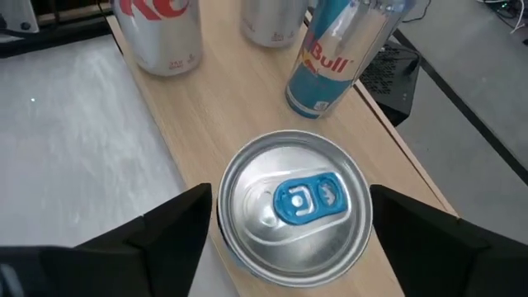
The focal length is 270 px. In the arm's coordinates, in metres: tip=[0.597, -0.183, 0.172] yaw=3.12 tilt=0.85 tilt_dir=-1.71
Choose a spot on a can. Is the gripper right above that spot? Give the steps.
Can: at (294, 205)
Where the gripper would land: (290, 201)
Offset right in the picture ~ 0.001 m
Offset up in the picture ~ -0.001 m
Picture right, in the arm's axes = (cos(yaw), sin(yaw)) = (cos(3.12), sin(3.12)) = (-1.000, 0.022)
Picture up, in the arm's axes = (-sin(yaw), cos(yaw)) = (-0.022, -1.000)
Move = offset right * picture right + offset up * picture up = 0.001 * (-1.000, 0.022) + (-0.001) * (-0.022, -1.000) = (-0.001, 0.001) m
New position = tip + move = (0.597, -0.183) + (-0.001, 0.001) = (0.596, -0.182) m
Distance to move = sqrt((-0.001)**2 + 0.001**2) = 0.001 m
Lined up (within 0.02 m)? 0.001 < 0.02, so yes
